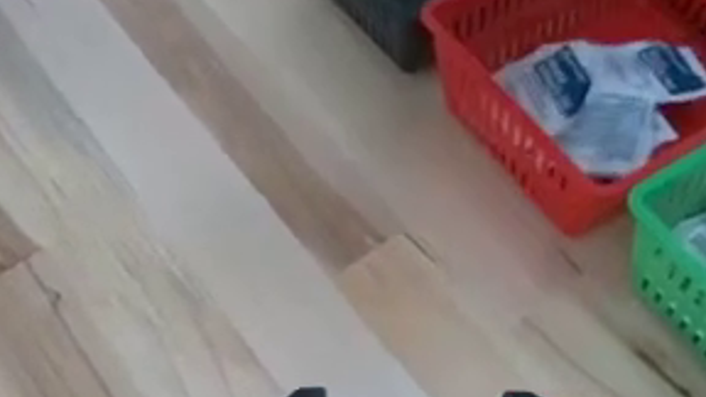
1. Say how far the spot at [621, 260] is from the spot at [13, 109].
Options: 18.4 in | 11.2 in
11.2 in
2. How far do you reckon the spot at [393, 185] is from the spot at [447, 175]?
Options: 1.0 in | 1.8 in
1.0 in
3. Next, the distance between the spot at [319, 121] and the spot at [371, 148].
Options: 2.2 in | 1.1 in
1.1 in
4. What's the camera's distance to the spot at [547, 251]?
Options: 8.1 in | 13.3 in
13.3 in
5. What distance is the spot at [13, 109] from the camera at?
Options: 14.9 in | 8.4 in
14.9 in
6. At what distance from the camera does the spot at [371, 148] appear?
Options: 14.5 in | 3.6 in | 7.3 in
14.5 in
